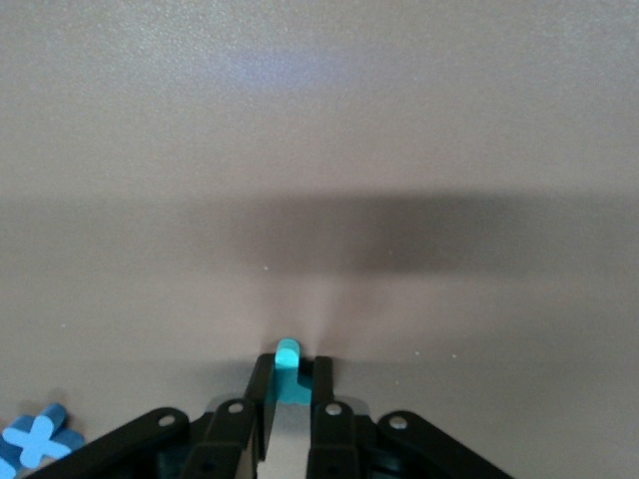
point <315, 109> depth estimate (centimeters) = 13.2
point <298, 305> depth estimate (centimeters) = 15.2
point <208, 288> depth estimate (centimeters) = 15.1
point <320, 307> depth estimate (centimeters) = 15.2
